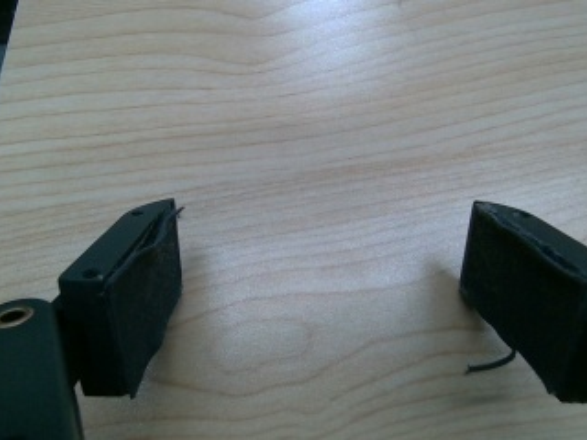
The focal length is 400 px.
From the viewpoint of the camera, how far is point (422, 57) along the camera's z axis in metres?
0.179

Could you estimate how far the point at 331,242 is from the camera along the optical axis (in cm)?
14.2

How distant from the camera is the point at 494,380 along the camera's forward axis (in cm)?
12.4

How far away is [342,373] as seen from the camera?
0.124 meters

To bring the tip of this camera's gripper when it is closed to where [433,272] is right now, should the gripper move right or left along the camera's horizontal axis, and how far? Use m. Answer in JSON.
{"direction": "right", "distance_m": 0.041}

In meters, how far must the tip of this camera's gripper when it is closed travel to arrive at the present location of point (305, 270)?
0.028

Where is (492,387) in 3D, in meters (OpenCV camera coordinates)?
(0.061, 0.052, 0.123)

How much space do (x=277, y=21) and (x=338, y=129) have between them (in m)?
0.068

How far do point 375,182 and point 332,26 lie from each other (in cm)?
8.5

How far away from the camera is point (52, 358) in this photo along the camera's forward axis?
0.188ft

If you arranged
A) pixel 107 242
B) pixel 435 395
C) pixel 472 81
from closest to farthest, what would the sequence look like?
1. pixel 107 242
2. pixel 435 395
3. pixel 472 81

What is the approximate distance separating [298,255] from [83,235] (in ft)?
0.257

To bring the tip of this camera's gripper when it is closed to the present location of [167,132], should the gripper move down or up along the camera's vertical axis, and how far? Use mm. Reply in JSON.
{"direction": "up", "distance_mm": 42}

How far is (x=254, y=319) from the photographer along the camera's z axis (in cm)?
13.1

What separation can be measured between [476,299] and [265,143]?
96 mm

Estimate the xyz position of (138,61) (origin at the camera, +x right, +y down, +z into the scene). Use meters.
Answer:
(-0.070, -0.072, 0.177)

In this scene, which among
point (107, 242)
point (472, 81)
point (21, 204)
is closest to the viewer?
point (107, 242)

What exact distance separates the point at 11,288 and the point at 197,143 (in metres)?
0.084

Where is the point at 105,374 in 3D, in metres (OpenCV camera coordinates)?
(-0.035, 0.029, 0.073)

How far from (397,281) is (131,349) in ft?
0.298

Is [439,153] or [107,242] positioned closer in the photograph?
[107,242]

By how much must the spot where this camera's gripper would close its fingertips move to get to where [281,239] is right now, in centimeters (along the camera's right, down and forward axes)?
(-1.1, 0.0, 3.0)

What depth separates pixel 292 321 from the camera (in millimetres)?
131

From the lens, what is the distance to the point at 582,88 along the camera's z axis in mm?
172

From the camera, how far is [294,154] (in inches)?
6.18

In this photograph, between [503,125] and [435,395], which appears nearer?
[435,395]

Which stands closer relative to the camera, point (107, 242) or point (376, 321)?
point (107, 242)
